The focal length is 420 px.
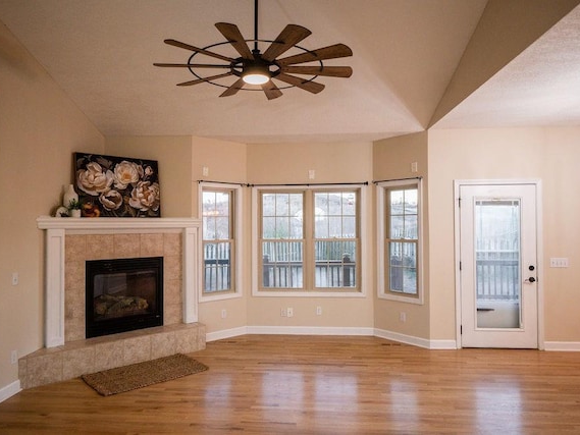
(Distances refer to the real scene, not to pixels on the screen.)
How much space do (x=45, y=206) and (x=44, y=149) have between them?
597mm

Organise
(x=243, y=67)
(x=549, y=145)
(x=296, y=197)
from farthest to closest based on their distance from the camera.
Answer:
(x=296, y=197) → (x=549, y=145) → (x=243, y=67)

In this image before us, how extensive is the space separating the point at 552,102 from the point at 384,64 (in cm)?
171

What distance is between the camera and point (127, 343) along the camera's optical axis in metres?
4.70

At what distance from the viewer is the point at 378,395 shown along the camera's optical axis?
3.90 meters

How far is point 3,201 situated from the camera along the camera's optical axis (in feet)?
12.3

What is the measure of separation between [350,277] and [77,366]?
3.62 m

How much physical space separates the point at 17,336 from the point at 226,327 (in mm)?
2609

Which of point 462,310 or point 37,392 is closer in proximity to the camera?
point 37,392

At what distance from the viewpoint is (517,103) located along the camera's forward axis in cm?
429

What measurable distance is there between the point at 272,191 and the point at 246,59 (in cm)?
357

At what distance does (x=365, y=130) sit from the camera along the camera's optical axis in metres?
5.47

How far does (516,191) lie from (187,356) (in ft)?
14.7

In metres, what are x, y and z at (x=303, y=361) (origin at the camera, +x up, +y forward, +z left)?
(-1.65, 4.88, -0.15)

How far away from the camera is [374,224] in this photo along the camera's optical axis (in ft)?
19.7

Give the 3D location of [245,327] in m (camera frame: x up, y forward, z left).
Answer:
(-1.58, 6.08, 0.65)

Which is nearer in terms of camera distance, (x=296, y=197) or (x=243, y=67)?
(x=243, y=67)

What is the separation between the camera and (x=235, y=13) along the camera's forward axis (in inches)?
146

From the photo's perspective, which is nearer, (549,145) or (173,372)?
(173,372)

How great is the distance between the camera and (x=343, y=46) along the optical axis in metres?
2.50

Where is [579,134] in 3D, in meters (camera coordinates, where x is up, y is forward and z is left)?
(1.01, 5.26, -3.53)

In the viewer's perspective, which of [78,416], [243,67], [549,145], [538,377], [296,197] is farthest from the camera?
[296,197]

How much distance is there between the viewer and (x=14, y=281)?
3.93m
